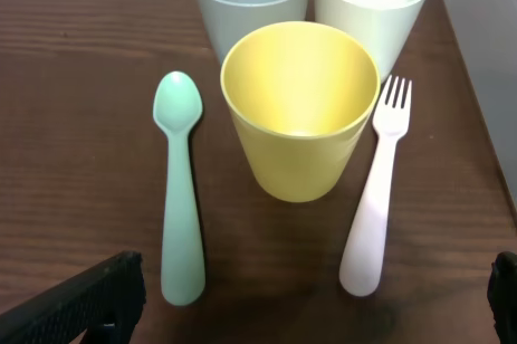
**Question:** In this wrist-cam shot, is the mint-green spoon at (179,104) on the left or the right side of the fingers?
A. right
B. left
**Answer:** B.

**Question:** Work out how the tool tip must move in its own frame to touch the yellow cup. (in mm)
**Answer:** 6 mm left, 18 mm up, 134 mm forward

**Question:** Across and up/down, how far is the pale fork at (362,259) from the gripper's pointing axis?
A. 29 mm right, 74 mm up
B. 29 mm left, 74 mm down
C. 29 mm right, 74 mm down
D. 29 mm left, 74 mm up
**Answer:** C.

